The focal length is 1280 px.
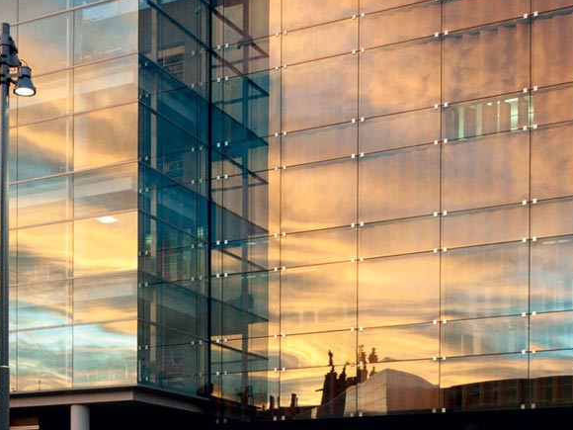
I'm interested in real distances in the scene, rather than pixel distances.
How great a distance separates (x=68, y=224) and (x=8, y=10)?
7990 millimetres

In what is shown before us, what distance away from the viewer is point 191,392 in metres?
41.6

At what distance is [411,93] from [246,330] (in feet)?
32.0

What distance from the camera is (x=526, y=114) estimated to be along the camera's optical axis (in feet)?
128

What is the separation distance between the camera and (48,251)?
40.5m

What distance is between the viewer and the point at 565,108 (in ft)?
126

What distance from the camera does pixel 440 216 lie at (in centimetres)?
4035

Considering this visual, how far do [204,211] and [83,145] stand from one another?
4.99 m

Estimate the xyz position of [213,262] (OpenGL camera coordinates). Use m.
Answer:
(-2.48, -1.61, -43.54)

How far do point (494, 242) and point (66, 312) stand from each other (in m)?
13.5

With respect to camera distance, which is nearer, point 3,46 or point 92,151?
point 3,46

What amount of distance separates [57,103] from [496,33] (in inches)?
558

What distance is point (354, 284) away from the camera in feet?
138

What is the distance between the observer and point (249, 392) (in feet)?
142

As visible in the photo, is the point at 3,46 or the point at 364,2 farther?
the point at 364,2

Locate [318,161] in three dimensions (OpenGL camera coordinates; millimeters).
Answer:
(1076, 1807, -43109)

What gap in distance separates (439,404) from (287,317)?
6215mm

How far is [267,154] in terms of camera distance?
44108 mm

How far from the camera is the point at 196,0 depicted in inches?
1714

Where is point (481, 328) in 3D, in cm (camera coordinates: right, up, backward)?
(592, -344, -3914)
